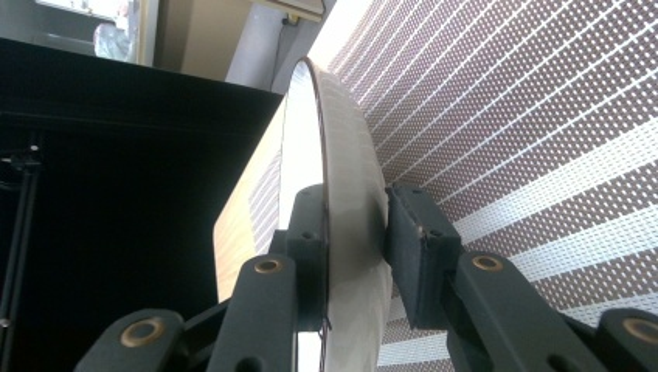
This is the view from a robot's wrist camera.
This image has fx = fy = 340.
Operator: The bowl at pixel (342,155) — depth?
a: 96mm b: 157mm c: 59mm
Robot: a
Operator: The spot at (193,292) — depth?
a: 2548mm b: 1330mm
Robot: b
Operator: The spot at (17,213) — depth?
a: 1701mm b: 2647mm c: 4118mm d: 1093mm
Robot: d
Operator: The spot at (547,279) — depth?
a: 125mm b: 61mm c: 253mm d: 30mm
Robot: a
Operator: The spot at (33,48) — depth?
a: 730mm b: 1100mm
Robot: b
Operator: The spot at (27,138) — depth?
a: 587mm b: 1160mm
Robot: b
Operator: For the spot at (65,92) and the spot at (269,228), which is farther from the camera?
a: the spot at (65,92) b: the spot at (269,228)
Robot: a
